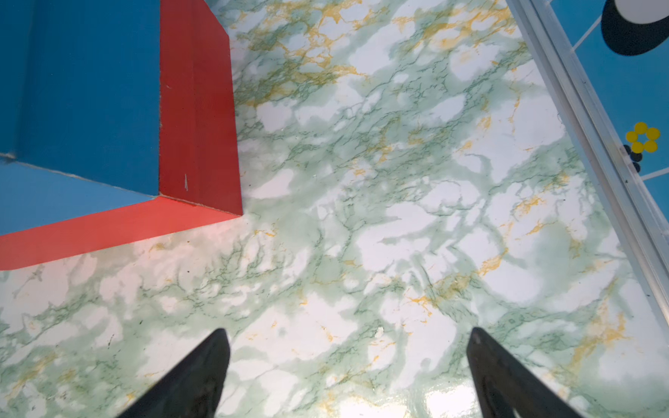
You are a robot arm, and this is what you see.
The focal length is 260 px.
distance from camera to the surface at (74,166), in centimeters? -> 13.9cm
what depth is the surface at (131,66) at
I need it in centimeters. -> 18.3cm
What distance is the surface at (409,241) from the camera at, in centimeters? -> 26.3cm
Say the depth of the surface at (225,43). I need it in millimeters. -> 334mm
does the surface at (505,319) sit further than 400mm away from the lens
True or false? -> false
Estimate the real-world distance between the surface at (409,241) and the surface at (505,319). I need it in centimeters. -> 10.8cm
